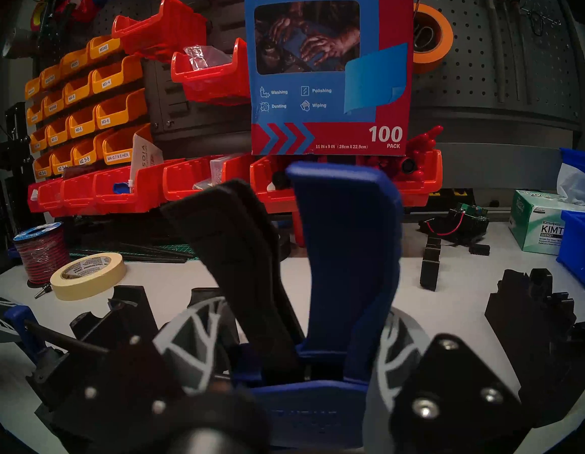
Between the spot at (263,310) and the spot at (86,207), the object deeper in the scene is the spot at (86,207).
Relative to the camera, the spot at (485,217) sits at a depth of 15 inches.
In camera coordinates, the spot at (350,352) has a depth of 3 inches.
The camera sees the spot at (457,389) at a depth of 2 inches.
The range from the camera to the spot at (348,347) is 3 inches.
